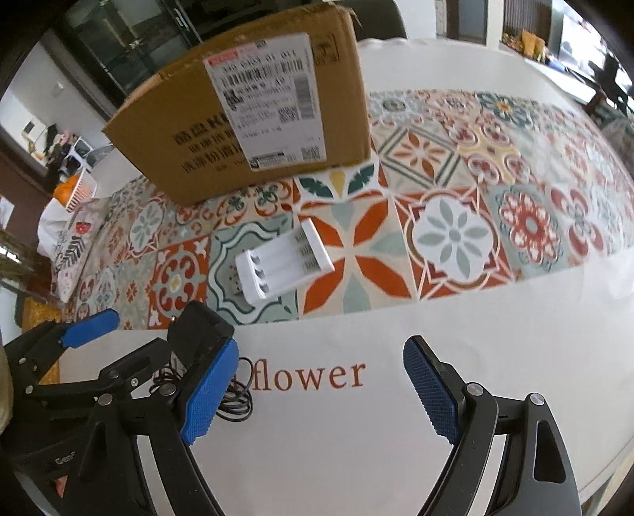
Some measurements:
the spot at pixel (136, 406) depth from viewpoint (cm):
6.0
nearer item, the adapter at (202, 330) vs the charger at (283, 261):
adapter
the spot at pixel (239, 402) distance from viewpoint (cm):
17.5
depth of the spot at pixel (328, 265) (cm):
18.4
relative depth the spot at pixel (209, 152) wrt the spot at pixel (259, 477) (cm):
4.2
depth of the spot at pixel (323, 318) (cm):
18.5
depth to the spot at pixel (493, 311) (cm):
15.5
